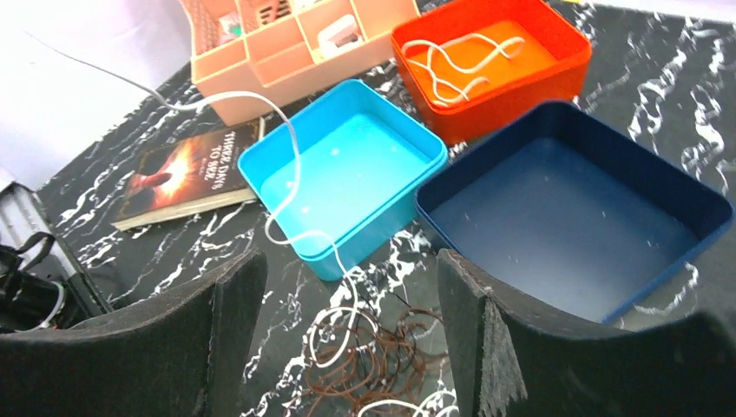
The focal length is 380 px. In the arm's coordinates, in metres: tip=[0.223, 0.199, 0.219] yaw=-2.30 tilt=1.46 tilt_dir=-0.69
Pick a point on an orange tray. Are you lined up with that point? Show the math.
Orange tray: pixel (535, 77)
Going straight down, the gripper lands at: (432, 364)
Offset right in the picture ~ 0.146 m
Offset up in the picture ~ 0.270 m
Picture right, in the arm's axes = (cos(yaw), sin(yaw)) = (cos(-2.30), sin(-2.30)) = (-0.666, -0.746)
Picture up, in the arm's axes = (-sin(yaw), cos(yaw)) = (0.746, -0.666)
Move = offset right * picture right + offset up * picture up = 0.146 * (-0.666, -0.746) + 0.270 * (0.746, -0.666) = (0.104, -0.289) m
Target = tip + move = (0.223, 0.199) + (0.104, -0.289) = (0.327, -0.090) m
Length of the move = sqrt(0.104**2 + (-0.289)**2) = 0.307 m
Lined up (within 0.02 m)? 0.307 >= 0.02, so no
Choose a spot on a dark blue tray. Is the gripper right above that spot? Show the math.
Dark blue tray: pixel (581, 219)
Going straight down, the gripper lands at: (432, 364)
Offset right in the picture ~ 0.155 m
Offset up in the picture ~ 0.121 m
Picture right, in the arm's axes = (cos(yaw), sin(yaw)) = (cos(-2.30), sin(-2.30)) = (-0.666, -0.746)
Picture up, in the arm's axes = (-sin(yaw), cos(yaw)) = (0.746, -0.666)
Move = offset right * picture right + offset up * picture up = 0.155 * (-0.666, -0.746) + 0.121 * (0.746, -0.666) = (-0.013, -0.196) m
Target = tip + move = (0.223, 0.199) + (-0.013, -0.196) = (0.210, 0.003) m
Length of the move = sqrt((-0.013)**2 + (-0.196)**2) = 0.196 m
Lined up (within 0.02 m)? 0.196 >= 0.02, so no
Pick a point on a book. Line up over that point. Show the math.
Book: pixel (187, 182)
Going straight down, the gripper lands at: (432, 364)
Offset right in the picture ~ -0.308 m
Offset up in the picture ~ 0.255 m
Picture right, in the arm's axes = (cos(yaw), sin(yaw)) = (cos(-2.30), sin(-2.30)) = (-0.666, -0.746)
Picture up, in the arm's axes = (-sin(yaw), cos(yaw)) = (0.746, -0.666)
Move = offset right * picture right + offset up * picture up = -0.308 * (-0.666, -0.746) + 0.255 * (0.746, -0.666) = (0.395, 0.060) m
Target = tip + move = (0.223, 0.199) + (0.395, 0.060) = (0.618, 0.259) m
Length of the move = sqrt(0.395**2 + 0.060**2) = 0.400 m
Already lined up (within 0.02 m)? 0.400 >= 0.02, so no
